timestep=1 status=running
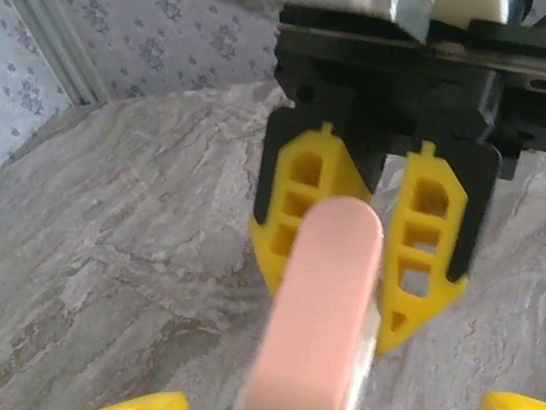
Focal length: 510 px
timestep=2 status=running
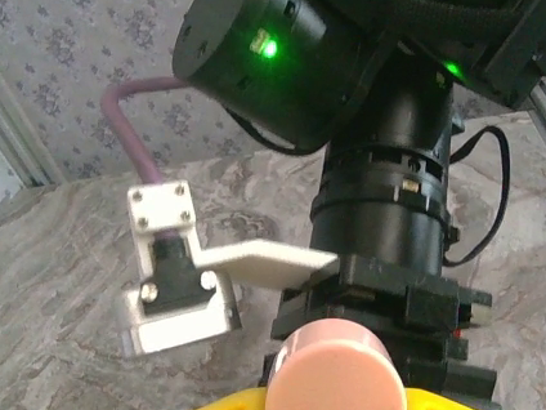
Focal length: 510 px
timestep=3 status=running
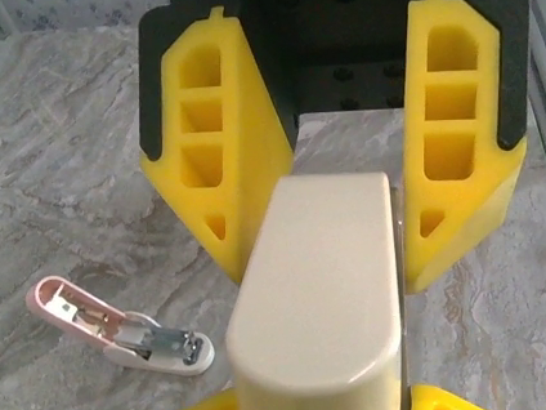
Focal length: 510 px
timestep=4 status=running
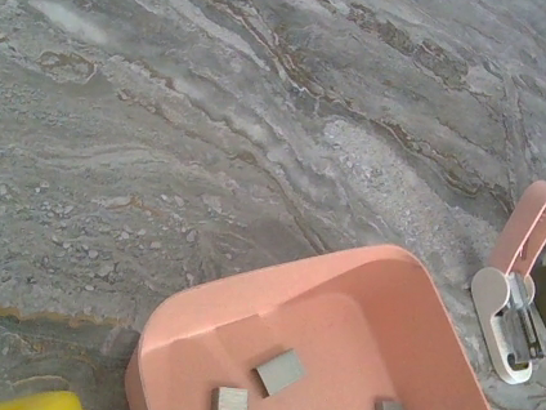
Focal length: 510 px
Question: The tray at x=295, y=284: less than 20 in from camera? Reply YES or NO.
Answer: YES

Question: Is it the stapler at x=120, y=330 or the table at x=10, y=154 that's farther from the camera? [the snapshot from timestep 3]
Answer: the table

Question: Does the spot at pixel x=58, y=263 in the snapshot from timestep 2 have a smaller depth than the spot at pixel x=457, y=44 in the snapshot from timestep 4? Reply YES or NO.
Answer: NO

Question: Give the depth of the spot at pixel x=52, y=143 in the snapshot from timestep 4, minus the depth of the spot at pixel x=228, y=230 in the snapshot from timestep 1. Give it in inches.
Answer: -9.4 in

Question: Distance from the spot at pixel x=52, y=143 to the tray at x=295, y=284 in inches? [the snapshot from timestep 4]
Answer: 4.4 in

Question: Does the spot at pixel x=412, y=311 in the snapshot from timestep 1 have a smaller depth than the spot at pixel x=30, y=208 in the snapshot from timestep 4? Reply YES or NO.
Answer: YES

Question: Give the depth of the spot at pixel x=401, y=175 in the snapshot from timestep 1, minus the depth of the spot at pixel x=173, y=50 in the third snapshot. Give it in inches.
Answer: 12.1 in

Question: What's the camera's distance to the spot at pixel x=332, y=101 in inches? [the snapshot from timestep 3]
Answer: 6.8 in

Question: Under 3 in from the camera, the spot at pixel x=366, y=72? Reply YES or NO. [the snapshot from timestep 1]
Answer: NO

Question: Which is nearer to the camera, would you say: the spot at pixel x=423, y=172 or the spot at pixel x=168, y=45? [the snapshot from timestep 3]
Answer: the spot at pixel x=423, y=172

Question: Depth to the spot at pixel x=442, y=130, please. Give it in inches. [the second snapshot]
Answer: 8.5 in

